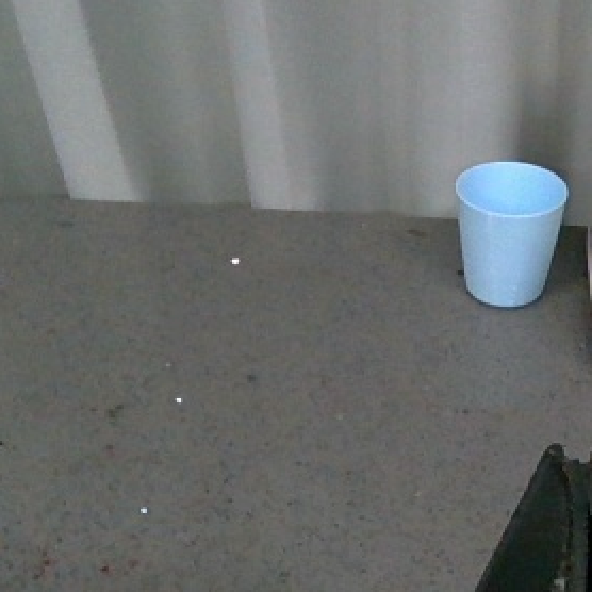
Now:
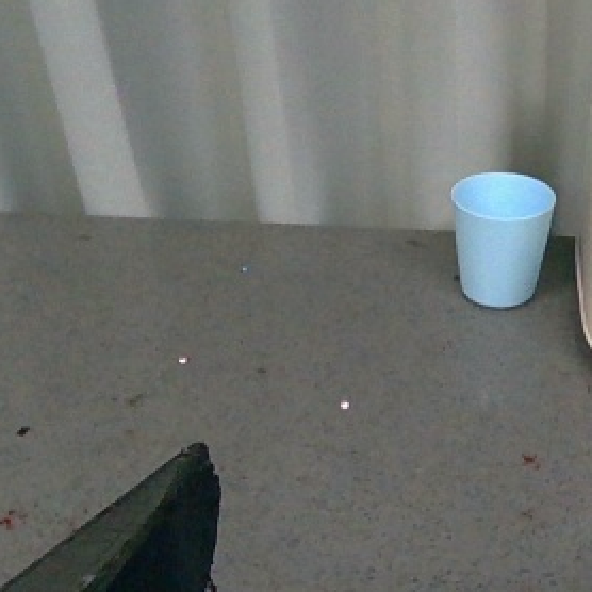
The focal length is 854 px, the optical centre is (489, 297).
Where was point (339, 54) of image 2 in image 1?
[336, 31]
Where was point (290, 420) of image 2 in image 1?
[281, 434]
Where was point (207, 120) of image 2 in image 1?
[195, 100]
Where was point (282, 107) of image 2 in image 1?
[274, 88]
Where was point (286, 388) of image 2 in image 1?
[277, 397]
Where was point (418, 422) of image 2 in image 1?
[418, 438]
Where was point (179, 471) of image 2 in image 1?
on the gripper
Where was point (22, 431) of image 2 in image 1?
out of view
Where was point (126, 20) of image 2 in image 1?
out of view
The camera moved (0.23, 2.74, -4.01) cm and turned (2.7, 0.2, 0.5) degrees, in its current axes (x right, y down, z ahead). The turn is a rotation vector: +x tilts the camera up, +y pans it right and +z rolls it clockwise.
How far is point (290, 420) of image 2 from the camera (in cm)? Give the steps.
Match in image 1: (281, 434)
Lens distortion: small
Without the rotation = (281, 434) rotated by (-2.7, -0.2, -0.5) degrees = (277, 478)
Disparity in y = 478 − 420 = 58 px
Pixels from centre = 478 − 297 = 181 px
Depth = (focal length × move down − pixels from centre × move ahead) ÷ disparity = (854 × 2.74 − 181 × (-4.01)) ÷ 58 = (2339.96 − (-725.81)) ÷ 58 = 3065.77 ÷ 58 = 52.9 cm
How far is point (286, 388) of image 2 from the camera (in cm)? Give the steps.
Match in image 1: (277, 397)
Lens distortion: small
Without the rotation = (277, 397) rotated by (-2.7, -0.2, -0.5) degrees = (273, 440)
Disparity in y = 440 − 388 = 52 px
Pixels from centre = 440 − 297 = 143 px
Depth = (focal length × move down − pixels from centre × move ahead) ÷ disparity = (854 × 2.74 − 143 × (-4.01)) ÷ 52 = (2339.96 − (-573.43)) ÷ 52 = 2913.39 ÷ 52 = 56.0 cm
